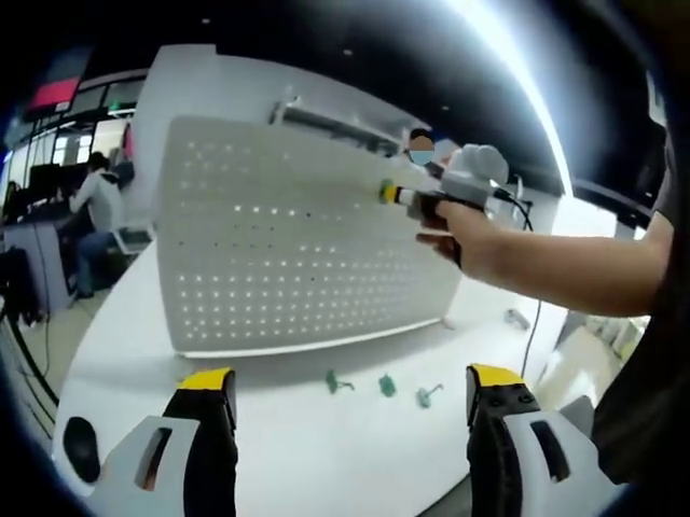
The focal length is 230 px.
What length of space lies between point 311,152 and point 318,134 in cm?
265.4

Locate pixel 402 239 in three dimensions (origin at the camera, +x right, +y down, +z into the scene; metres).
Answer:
(0.107, -0.047, 0.441)

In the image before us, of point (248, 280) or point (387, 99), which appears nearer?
point (248, 280)

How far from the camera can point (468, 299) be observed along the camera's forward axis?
887 mm

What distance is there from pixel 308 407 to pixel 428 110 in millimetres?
3700

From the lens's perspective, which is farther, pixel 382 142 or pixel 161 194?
pixel 382 142

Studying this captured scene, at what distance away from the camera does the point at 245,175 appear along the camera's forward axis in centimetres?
25.9

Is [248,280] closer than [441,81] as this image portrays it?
Yes

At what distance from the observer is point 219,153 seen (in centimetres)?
23.0

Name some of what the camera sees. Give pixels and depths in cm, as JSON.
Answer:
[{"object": "table", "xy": [323, 452], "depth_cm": 22.2}, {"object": "upright pegboard", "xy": [302, 237], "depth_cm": 33.5}]

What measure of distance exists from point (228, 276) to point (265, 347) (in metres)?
0.157

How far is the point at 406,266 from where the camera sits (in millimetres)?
478

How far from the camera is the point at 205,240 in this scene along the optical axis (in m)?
0.263

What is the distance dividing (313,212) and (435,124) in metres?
3.831

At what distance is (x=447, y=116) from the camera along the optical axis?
2.735m

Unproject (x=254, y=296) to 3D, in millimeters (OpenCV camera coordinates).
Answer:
(-144, 52, 331)

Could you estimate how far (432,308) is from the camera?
60.7 cm

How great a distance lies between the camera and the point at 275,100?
213.5 cm
